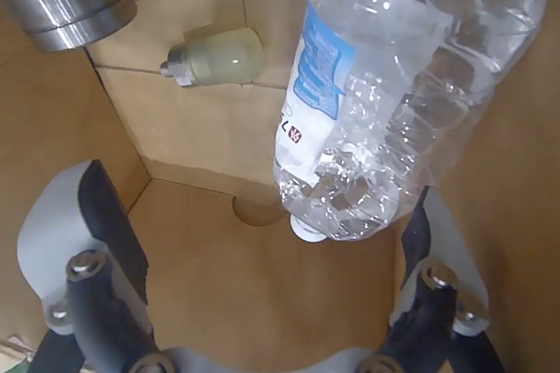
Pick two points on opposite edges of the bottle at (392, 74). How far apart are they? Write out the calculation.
Physical size ≈ 7.7 cm
Edge pixels: (295, 57), (492, 93)
Size in pixels = √((492 − 295)² + (93 − 57)²) = 200 px
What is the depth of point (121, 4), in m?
0.143
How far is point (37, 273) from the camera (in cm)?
8.3
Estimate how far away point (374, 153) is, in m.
0.142
